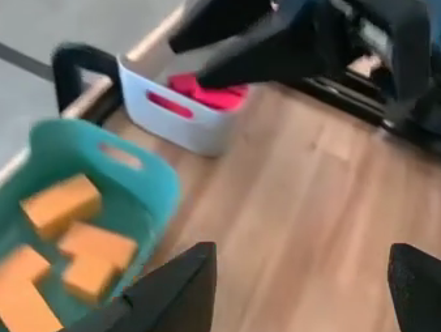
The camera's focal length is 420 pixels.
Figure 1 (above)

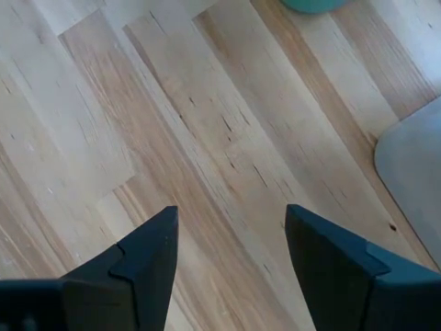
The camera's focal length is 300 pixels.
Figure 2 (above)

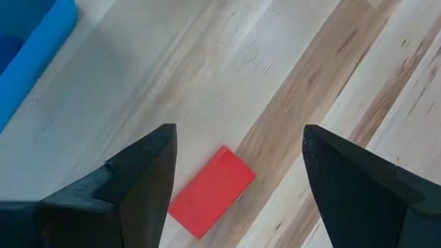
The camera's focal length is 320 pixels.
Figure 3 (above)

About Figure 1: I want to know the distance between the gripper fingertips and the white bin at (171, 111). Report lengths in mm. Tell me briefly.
The gap is 375 mm.
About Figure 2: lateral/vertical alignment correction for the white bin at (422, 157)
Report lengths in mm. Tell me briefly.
It needs 105 mm right and 5 mm up.
